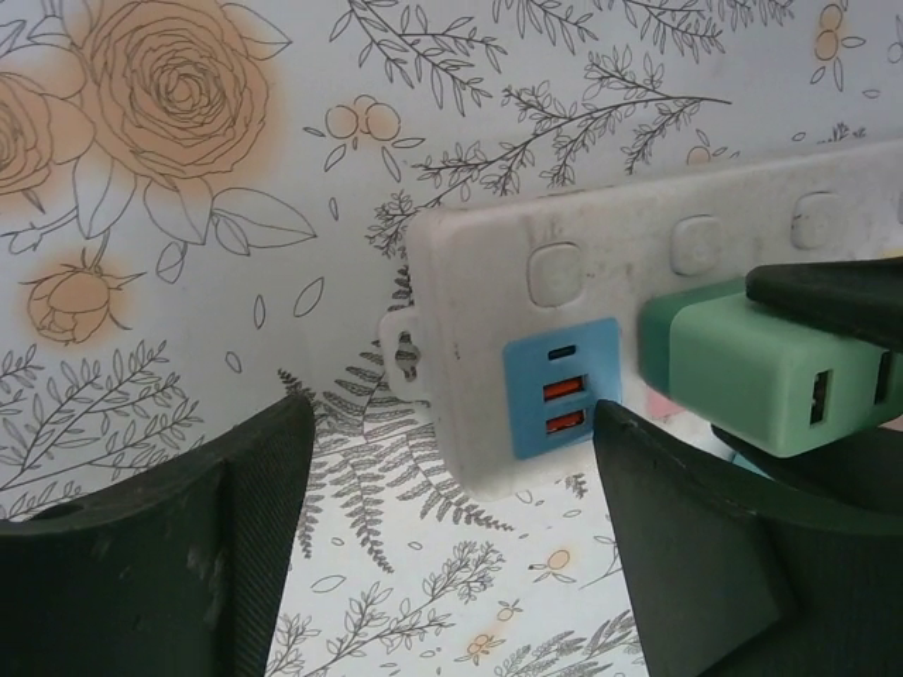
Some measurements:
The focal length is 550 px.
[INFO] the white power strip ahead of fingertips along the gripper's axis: 1.1 inches.
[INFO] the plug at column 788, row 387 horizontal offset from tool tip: Right: 2.6 inches.
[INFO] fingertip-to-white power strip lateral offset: Right: 1.7 inches.
